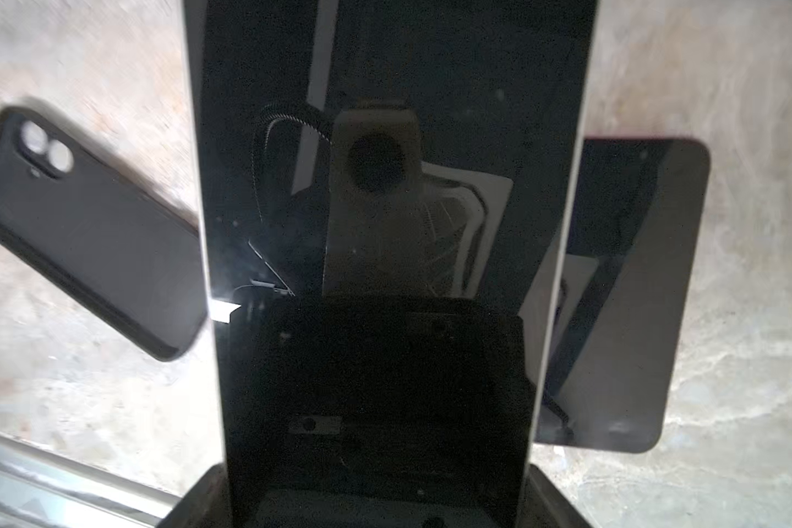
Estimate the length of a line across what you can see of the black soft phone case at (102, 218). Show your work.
Actual size ≈ 7.9 cm
Edge pixels: (54, 283), (130, 181)
Size in the image = √((130 - 54)² + (283 - 181)²) = 127 px
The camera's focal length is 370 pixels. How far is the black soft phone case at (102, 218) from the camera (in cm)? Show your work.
Depth = focal length · actual size / size in the image = 370 · 7.9 / 127 = 23.0 cm
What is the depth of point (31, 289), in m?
0.229
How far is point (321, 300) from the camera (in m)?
0.079
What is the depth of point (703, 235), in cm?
17.9
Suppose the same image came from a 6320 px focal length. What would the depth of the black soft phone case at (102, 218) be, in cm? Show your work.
Depth = focal length · actual size / size in the image = 6320 · 7.9 / 127 = 393.1 cm
